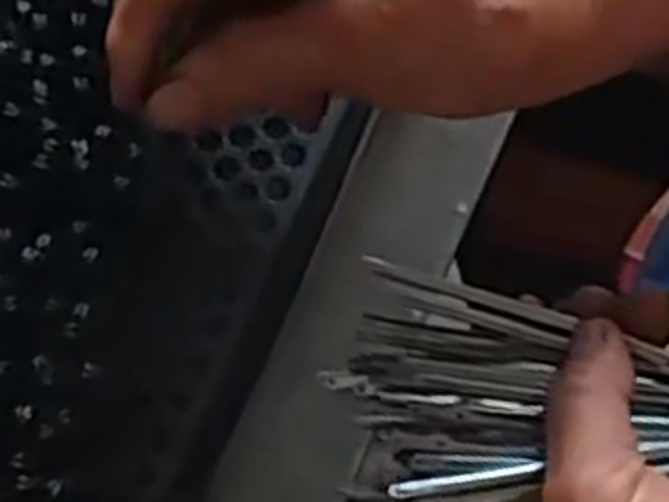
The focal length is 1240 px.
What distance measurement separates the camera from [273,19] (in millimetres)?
294

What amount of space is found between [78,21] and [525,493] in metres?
0.180

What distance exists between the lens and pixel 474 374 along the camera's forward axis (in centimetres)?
34.6

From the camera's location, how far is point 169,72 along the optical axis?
11.70 inches

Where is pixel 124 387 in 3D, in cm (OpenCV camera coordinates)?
(-5.8, 3.8, 34.6)

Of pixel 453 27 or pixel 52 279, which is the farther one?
pixel 52 279

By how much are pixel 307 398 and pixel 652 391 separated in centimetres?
14.5

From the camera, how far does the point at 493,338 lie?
0.351 meters

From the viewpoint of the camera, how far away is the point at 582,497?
30.0 centimetres

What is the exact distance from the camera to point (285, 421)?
0.448m

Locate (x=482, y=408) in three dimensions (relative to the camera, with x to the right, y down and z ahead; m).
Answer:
(0.040, 0.043, 0.340)

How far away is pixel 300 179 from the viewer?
0.384 metres

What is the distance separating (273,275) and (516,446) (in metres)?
0.094

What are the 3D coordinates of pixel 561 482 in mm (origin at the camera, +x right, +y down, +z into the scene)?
(56, 57, 306)

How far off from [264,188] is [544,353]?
0.101m

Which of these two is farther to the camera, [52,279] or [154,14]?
[52,279]

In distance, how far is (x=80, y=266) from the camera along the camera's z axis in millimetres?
339

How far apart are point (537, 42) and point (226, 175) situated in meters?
0.124

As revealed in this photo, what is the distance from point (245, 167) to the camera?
15.16 inches
